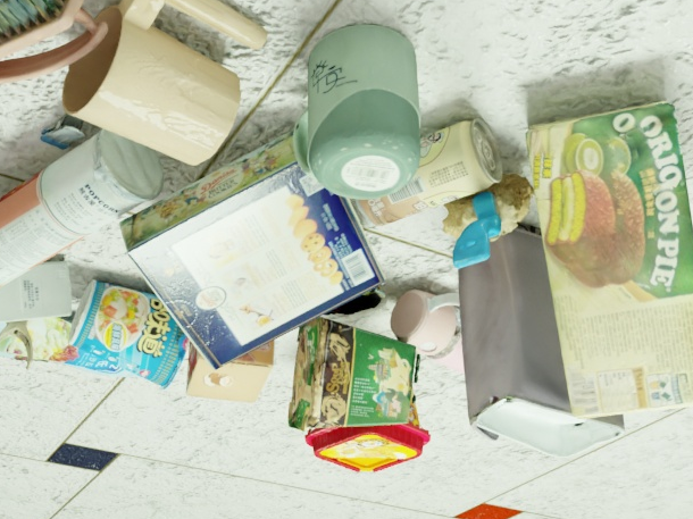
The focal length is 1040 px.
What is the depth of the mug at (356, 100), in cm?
77.5
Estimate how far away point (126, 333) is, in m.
1.02
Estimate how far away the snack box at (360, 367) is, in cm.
105.6
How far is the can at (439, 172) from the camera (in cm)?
86.5
